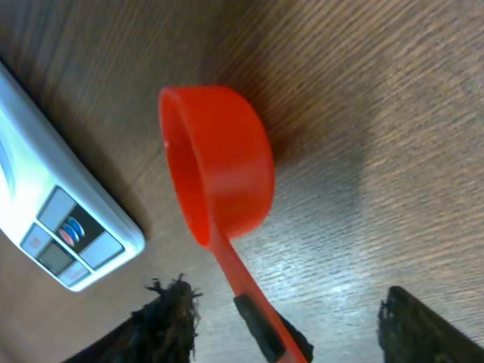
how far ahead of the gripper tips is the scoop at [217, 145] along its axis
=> 2.4 cm
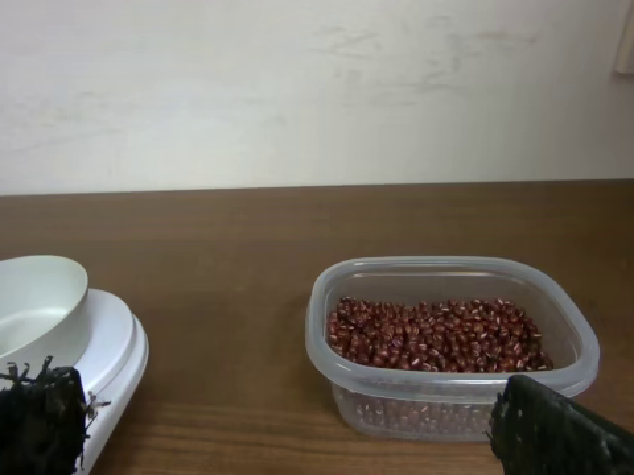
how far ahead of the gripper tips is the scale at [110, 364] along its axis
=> 15.6 cm
